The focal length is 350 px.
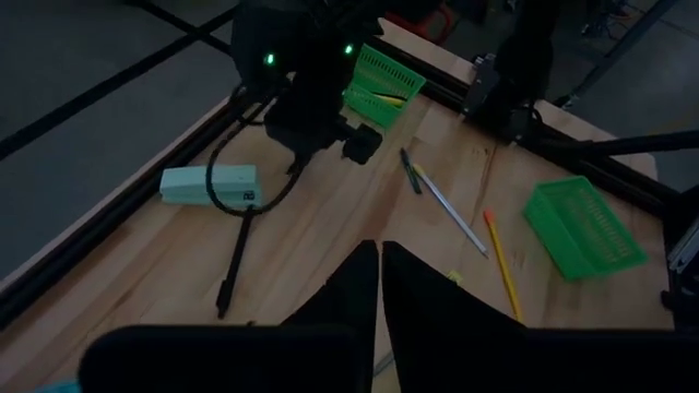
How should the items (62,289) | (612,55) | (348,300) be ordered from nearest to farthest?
(348,300) < (62,289) < (612,55)

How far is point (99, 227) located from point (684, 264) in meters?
0.857

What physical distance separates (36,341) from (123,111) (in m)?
1.465

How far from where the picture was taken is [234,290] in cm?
40.1

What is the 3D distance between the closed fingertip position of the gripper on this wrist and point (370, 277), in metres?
0.032

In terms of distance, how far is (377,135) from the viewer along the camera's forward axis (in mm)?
433

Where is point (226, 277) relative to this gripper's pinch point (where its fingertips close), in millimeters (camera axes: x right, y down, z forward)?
(-153, 70, 294)

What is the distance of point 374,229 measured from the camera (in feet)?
1.607

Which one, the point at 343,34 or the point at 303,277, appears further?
the point at 303,277

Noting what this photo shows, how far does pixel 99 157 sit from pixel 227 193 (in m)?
1.268

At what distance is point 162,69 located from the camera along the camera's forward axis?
1.707 m

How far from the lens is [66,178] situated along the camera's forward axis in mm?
1301

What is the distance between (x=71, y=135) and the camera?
1.399m

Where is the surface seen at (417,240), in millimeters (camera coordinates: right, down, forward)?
(92, 57, 496)

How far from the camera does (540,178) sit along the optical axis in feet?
2.065

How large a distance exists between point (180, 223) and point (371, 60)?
43.3cm

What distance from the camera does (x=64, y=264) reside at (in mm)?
367

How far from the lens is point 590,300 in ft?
1.673

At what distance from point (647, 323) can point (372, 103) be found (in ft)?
1.730

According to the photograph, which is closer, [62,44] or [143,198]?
[143,198]

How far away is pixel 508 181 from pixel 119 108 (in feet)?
5.307

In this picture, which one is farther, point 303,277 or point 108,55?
point 108,55

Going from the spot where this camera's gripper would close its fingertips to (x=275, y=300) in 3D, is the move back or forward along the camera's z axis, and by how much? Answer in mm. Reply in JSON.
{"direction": "forward", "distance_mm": 297}

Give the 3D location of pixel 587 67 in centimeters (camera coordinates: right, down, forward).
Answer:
(170.9, -96.4, 254.3)

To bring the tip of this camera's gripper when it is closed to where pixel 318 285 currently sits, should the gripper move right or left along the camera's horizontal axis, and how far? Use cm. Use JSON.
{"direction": "left", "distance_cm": 5.1}

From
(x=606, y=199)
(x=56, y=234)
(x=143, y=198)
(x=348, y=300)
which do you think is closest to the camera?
(x=348, y=300)

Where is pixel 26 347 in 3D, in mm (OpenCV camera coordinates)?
(-305, 139, 329)
